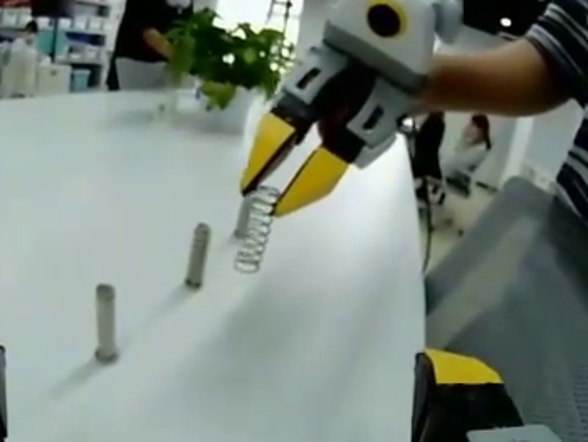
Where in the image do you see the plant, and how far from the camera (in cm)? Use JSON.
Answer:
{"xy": [227, 57], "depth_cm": 83.2}

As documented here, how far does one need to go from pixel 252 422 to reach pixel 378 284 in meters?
0.224

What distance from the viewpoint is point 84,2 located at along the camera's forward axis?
3.838 meters

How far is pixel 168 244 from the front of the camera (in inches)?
13.73

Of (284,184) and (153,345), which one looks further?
(284,184)

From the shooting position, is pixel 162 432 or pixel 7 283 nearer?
pixel 162 432

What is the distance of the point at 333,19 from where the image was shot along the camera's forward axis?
213mm

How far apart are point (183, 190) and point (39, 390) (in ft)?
1.201

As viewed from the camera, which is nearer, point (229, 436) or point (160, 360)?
point (229, 436)

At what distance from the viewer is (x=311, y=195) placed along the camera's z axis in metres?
0.193

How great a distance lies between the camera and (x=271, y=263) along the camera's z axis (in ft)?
1.215

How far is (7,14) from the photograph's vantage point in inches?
116.07

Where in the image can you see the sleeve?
(563, 27)

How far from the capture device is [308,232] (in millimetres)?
460

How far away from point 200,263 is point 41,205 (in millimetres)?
227

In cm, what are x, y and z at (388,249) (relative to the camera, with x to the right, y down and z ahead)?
(12.8, 3.9, 46.7)

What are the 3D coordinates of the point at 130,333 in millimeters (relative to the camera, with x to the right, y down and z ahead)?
(-112, 83, 226)

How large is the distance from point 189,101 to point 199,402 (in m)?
1.145

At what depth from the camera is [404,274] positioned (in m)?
0.412
